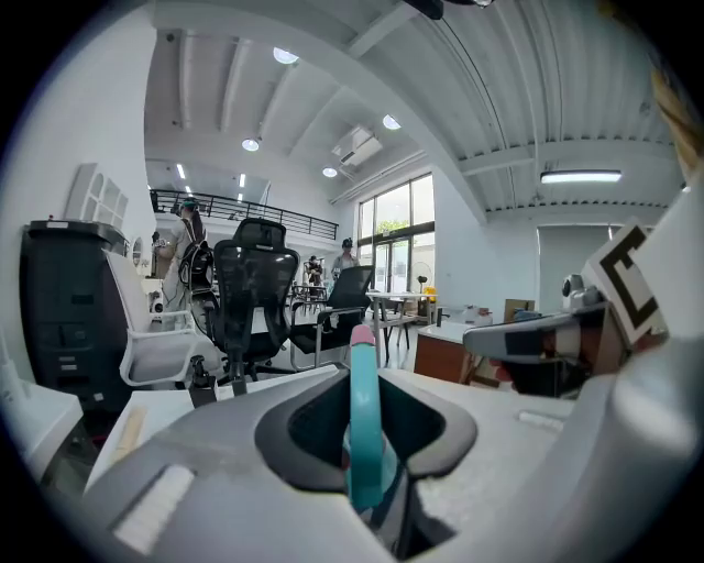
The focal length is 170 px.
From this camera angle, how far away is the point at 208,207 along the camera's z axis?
413.0cm

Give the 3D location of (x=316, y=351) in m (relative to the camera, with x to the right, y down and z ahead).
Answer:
(-0.226, 0.391, 0.920)

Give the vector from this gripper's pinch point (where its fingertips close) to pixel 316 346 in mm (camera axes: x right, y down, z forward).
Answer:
(-233, 310, 811)

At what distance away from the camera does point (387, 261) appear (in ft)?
17.033

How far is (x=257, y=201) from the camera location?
5.055 meters

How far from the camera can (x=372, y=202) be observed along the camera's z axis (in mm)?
5661

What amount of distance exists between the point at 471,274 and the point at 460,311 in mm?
866

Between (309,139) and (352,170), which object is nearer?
(309,139)

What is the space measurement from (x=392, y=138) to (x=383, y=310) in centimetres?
510.9

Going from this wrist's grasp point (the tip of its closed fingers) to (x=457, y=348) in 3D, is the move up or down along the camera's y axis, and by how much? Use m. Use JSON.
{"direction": "down", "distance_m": 0.384}

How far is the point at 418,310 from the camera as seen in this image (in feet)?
12.740

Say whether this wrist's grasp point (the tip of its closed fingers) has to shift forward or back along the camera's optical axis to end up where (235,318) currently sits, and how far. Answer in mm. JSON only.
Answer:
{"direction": "forward", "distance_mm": 735}

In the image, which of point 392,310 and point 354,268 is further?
point 392,310

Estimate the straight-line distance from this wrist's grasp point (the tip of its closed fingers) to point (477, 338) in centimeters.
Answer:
10.6

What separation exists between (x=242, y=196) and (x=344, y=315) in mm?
6128

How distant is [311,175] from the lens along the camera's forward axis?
5705 mm

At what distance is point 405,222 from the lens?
4.681 metres

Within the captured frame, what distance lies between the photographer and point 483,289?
3014mm

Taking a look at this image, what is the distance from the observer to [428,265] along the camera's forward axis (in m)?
4.152

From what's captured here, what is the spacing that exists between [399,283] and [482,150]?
151.61 inches

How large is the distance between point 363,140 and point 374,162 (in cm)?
98.0

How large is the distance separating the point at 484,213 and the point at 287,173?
6258mm

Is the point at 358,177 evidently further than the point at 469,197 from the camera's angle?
Yes

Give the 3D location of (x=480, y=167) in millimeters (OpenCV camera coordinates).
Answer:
(1549, -1453, 1509)

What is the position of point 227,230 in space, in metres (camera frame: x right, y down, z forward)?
(-4.119, -1.759, 4.447)

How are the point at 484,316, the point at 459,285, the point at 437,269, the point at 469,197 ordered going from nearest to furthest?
the point at 469,197
the point at 484,316
the point at 459,285
the point at 437,269

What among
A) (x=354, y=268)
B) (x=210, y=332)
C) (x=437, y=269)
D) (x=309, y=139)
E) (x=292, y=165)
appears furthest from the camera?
(x=292, y=165)
